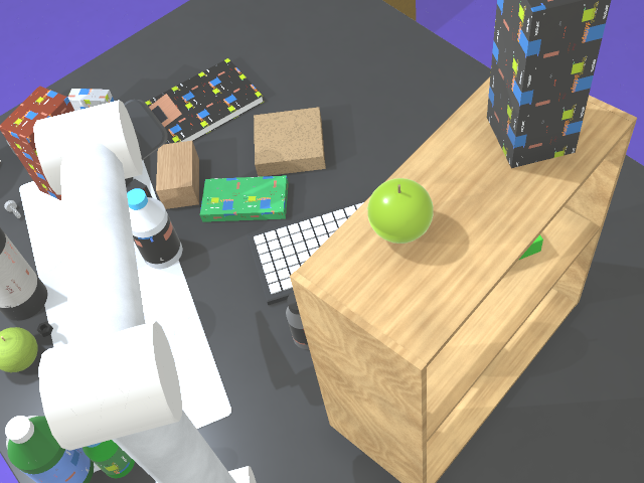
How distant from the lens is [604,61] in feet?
8.512

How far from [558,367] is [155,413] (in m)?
0.703

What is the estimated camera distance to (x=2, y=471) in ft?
6.609

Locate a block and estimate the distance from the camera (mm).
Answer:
(178, 175), 1288 mm

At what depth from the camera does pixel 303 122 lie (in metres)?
1.347

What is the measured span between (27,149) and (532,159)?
817mm

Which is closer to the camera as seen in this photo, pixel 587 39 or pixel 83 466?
pixel 587 39

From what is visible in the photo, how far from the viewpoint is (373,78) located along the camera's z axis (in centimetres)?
143.6

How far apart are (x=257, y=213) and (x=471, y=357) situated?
0.498m

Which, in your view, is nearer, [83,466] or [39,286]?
[83,466]

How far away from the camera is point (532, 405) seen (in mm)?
1055

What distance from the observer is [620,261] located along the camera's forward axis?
1.165 meters

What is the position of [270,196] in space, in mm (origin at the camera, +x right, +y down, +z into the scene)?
(-85, -73, 1280)

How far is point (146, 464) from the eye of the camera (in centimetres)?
63.7

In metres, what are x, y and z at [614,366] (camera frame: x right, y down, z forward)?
(0.400, 0.171, 1.073)

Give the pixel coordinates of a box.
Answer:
(245,198)

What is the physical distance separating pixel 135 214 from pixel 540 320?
606 millimetres

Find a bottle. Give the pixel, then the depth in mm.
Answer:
[153, 230], 1168 mm

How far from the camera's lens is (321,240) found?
122.4 centimetres

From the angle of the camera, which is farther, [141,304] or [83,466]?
[83,466]
